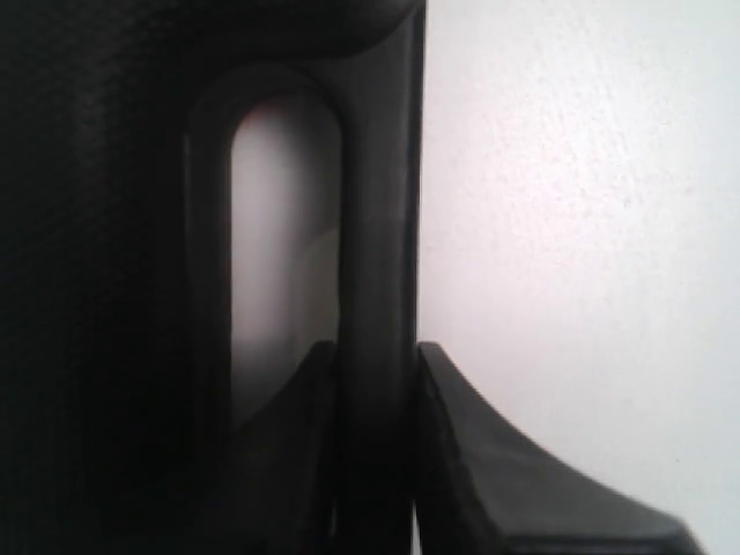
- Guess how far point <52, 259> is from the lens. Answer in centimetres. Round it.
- 10 centimetres, roughly.
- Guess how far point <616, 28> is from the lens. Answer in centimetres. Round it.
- 13 centimetres, roughly.
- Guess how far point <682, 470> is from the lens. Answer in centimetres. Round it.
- 14 centimetres, roughly.
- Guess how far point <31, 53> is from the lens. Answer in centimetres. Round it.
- 10 centimetres, roughly.
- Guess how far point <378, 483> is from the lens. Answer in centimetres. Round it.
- 9 centimetres, roughly.
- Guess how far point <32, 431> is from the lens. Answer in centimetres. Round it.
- 10 centimetres, roughly.
